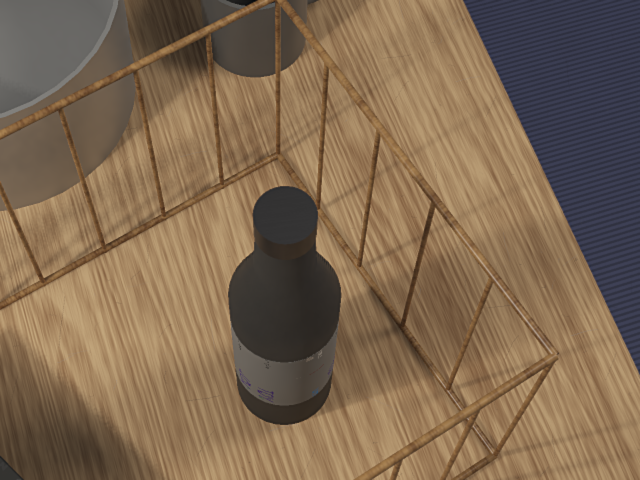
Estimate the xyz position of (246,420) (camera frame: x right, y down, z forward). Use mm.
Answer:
(-46, 113, 737)

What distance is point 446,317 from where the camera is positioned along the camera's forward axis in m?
0.771

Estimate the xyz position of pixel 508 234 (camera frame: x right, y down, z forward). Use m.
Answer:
(0.127, -0.004, 0.799)

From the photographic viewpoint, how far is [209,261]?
0.783 meters

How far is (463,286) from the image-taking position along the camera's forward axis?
78.1 cm

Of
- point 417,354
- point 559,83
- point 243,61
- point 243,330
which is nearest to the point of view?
point 243,330

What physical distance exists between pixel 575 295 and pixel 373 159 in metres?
0.207

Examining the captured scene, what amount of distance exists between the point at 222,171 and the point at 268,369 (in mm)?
185

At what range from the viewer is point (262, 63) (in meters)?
0.832

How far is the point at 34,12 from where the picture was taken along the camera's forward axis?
0.861m

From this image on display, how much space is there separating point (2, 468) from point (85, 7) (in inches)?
14.91

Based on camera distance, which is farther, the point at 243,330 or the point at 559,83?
the point at 559,83

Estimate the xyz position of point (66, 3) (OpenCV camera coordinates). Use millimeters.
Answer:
(-185, -173, 865)

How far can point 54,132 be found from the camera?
0.736m

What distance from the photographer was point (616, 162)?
1.858 meters

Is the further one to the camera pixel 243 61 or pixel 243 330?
pixel 243 61

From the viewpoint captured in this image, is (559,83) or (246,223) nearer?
(246,223)

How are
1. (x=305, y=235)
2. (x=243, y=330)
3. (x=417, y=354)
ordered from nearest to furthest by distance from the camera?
(x=305, y=235) < (x=243, y=330) < (x=417, y=354)

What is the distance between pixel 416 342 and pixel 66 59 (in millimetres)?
323

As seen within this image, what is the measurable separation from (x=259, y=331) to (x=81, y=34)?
344 mm

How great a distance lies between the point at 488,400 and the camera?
1.824 ft

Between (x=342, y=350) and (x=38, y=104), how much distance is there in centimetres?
24.3

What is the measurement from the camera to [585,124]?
6.191 ft
